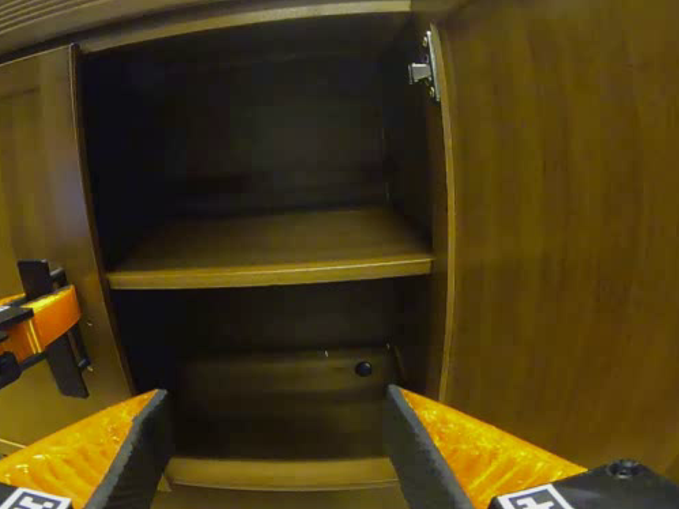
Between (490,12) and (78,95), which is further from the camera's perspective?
(78,95)

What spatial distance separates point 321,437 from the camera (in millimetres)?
530

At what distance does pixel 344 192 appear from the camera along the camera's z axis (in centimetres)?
68.7

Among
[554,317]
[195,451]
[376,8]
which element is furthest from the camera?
[195,451]

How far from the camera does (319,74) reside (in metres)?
0.616

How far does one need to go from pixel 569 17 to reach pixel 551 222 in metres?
0.096

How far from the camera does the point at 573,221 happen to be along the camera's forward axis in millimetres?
157

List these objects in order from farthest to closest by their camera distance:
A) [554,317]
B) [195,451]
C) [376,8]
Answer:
[195,451]
[376,8]
[554,317]

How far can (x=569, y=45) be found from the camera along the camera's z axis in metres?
0.131

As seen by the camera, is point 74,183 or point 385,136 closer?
point 74,183

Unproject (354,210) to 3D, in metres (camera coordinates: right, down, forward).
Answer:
(0.021, -0.067, 0.583)

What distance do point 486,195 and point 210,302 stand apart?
610 millimetres

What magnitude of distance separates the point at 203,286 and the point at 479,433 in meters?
0.273

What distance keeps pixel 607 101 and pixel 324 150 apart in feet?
1.862

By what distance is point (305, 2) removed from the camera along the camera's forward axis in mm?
268

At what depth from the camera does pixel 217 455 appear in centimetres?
48.9

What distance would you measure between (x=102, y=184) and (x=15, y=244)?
105mm

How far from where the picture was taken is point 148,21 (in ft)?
0.866

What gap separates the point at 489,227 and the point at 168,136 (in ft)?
1.833

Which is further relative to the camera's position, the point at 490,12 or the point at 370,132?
the point at 370,132

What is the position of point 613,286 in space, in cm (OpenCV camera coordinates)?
(9.8, 1.5, 13.3)

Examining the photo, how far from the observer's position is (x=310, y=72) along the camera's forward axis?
0.614 m

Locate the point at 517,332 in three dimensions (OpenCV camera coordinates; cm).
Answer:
(9.5, 4.8, 21.5)
